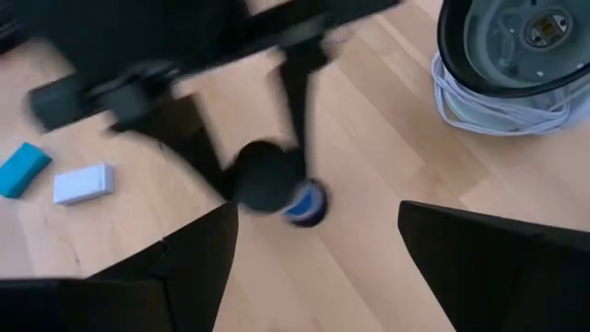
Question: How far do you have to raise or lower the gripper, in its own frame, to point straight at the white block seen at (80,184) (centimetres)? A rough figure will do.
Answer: down: 9 cm

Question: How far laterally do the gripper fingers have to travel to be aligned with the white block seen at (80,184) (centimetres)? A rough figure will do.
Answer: left: 26 cm

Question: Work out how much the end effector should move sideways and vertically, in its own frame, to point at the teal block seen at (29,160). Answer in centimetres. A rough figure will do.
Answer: left: 33 cm, down: 7 cm

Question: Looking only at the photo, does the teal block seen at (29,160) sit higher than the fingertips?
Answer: yes

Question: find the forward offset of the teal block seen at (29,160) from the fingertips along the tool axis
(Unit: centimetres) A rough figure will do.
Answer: 24 cm

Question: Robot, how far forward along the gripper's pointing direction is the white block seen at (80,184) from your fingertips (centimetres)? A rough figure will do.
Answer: 22 cm

